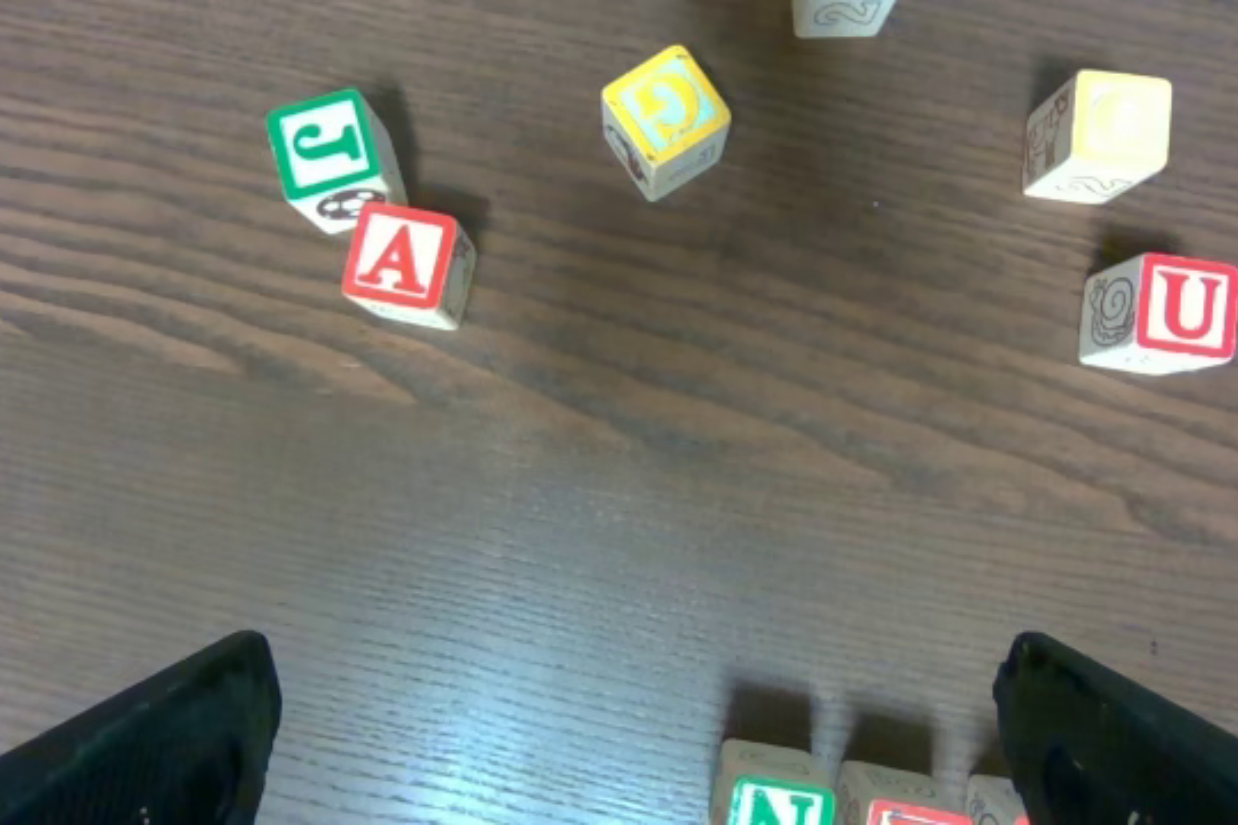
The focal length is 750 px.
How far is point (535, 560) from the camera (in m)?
0.246
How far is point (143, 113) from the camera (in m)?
0.259
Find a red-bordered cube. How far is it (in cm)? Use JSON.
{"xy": [413, 255], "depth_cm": 22.3}
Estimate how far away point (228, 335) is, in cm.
25.3
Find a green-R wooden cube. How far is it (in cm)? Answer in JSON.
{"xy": [328, 134], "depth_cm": 22.6}
